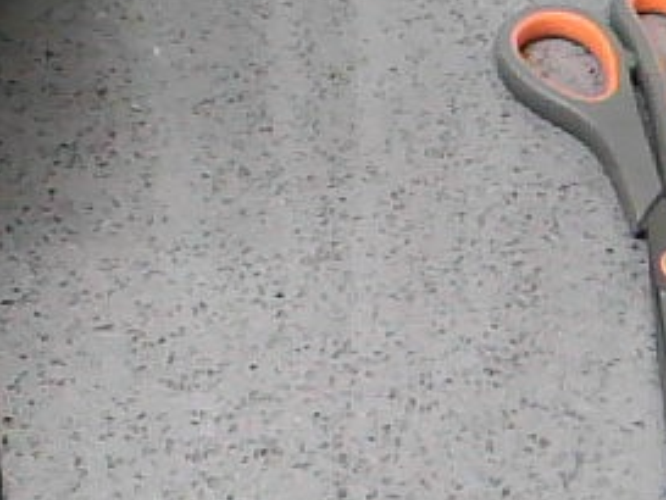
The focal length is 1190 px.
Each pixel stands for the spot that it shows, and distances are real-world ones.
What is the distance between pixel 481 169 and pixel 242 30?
3.84 inches

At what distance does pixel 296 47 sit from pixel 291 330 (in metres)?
0.111

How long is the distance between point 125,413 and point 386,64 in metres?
0.144

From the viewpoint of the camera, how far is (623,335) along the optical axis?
32.1 cm

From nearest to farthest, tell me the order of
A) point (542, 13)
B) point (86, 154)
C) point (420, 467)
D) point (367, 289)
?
point (420, 467) → point (367, 289) → point (86, 154) → point (542, 13)

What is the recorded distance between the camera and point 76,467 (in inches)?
11.75

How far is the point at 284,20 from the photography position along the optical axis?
1.306 ft

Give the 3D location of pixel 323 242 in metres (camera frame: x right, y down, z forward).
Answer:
(-0.003, -0.002, 0.340)

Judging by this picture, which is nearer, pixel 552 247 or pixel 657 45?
pixel 552 247

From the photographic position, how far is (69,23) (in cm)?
39.6

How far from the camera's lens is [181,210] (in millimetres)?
347

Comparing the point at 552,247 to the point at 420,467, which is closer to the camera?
the point at 420,467

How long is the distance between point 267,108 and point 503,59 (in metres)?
0.077

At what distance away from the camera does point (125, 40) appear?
1.284ft

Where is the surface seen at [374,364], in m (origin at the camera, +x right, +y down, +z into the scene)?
(0.011, 0.029, 0.315)

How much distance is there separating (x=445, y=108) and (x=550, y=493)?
12.9 cm

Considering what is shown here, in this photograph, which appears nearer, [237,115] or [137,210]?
[137,210]

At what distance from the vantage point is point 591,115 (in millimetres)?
358

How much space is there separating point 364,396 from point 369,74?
118 mm

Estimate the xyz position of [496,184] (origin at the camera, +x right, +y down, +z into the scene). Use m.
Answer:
(0.048, -0.019, 0.353)

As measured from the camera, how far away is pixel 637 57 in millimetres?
376

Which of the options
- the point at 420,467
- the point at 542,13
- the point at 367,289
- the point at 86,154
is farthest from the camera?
the point at 542,13

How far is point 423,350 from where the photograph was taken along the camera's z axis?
1.043 feet
